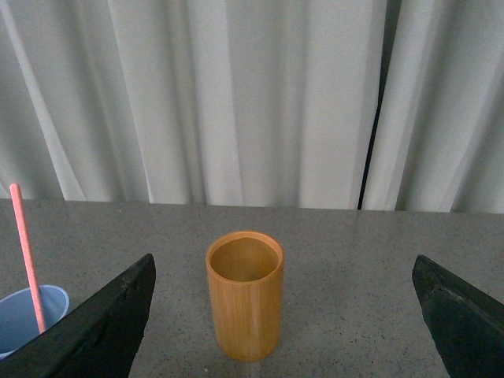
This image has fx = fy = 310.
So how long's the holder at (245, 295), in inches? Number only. 5.9
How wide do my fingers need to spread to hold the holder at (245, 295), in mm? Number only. 74
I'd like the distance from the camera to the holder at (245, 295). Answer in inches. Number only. 11.8
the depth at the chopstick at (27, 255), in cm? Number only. 31.4
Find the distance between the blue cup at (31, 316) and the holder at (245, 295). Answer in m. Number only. 0.231
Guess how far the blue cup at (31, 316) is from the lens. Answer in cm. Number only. 32.8
